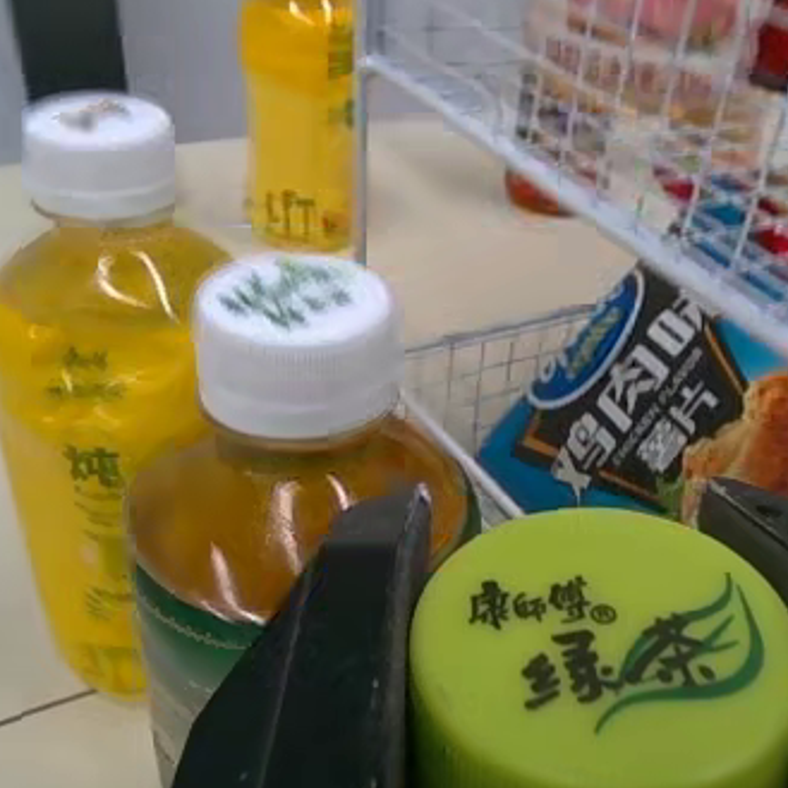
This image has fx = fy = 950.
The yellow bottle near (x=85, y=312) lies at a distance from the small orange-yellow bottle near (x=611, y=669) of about 0.168 m.
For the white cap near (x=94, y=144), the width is 0.029 m.
